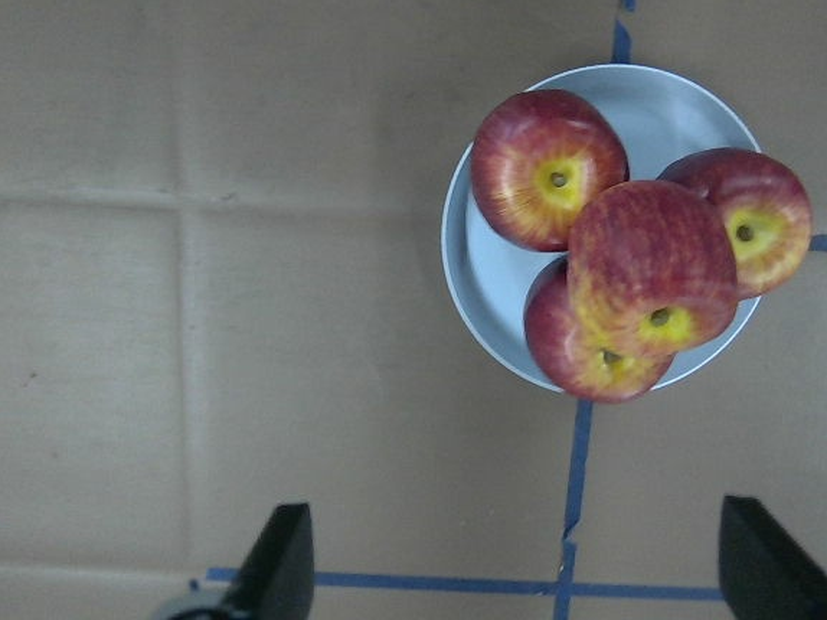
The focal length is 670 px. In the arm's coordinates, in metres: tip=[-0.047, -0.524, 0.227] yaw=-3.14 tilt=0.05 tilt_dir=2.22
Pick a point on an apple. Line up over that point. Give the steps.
Apple: pixel (548, 152)
Where the gripper would land: (475, 325)
Offset right in the picture: about 0.032 m
Offset up in the picture: about 0.092 m
Picture right, in the arm's axes = (cos(yaw), sin(yaw)) = (cos(-3.14), sin(-3.14)) = (-1.000, -0.002)
Picture up, in the arm's axes = (-sin(yaw), cos(yaw)) = (0.002, -1.000)
Move = offset right * picture right + offset up * picture up = 0.032 * (-1.000, -0.002) + 0.092 * (0.002, -1.000) = (-0.032, -0.092) m
Goal = tip + move = (-0.047, -0.524) + (-0.032, -0.092) = (-0.079, -0.616) m
Length of the move = sqrt((-0.032)^2 + (-0.092)^2) = 0.097 m
Lined up already (within 0.02 m)? 0.097 >= 0.02, so no
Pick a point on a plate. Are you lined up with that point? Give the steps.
Plate: pixel (666, 118)
Where the gripper would land: (475, 325)
Offset right in the picture: about 0.106 m
Offset up in the picture: about 0.110 m
Picture right, in the arm's axes = (cos(yaw), sin(yaw)) = (cos(-3.14), sin(-3.14)) = (-1.000, -0.002)
Picture up, in the arm's axes = (-sin(yaw), cos(yaw)) = (0.002, -1.000)
Move = offset right * picture right + offset up * picture up = 0.106 * (-1.000, -0.002) + 0.110 * (0.002, -1.000) = (-0.106, -0.110) m
Goal = tip + move = (-0.047, -0.524) + (-0.106, -0.110) = (-0.153, -0.634) m
Length of the move = sqrt((-0.106)^2 + (-0.110)^2) = 0.153 m
Lined up (within 0.02 m)? 0.153 >= 0.02, so no
